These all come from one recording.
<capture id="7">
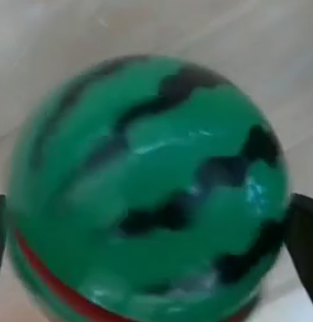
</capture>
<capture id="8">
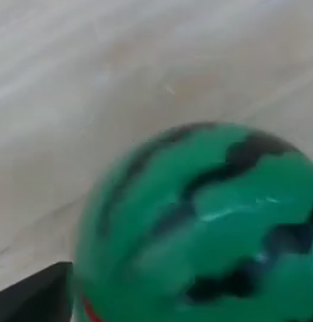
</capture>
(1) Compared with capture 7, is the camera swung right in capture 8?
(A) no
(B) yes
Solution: (A) no
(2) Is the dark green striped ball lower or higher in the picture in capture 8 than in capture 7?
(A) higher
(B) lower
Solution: (B) lower
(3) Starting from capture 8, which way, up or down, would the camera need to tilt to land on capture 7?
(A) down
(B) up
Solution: (A) down
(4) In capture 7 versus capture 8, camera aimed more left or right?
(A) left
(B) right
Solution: (B) right
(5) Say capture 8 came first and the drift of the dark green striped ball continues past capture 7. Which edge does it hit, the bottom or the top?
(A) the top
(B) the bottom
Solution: (A) the top
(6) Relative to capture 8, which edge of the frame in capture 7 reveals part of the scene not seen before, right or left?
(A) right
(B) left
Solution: (A) right
